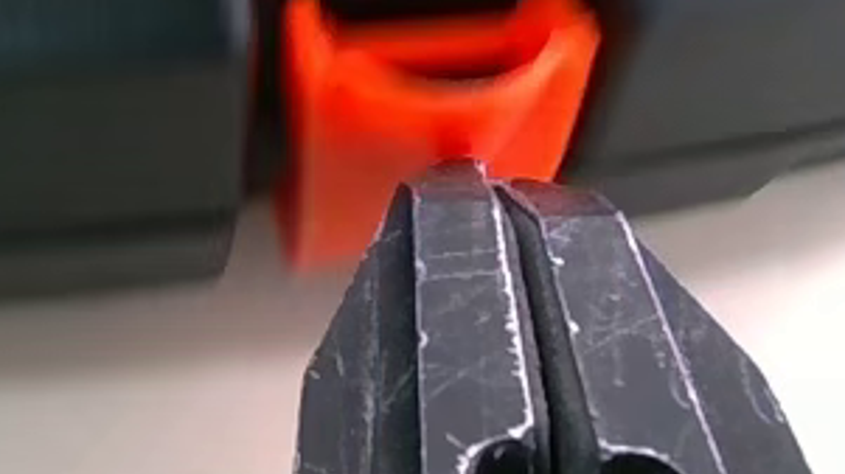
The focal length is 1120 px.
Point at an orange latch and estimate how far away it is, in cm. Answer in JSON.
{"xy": [391, 99], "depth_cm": 10.1}
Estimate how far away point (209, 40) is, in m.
0.097
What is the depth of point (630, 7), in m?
0.108
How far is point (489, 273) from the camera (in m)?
0.074
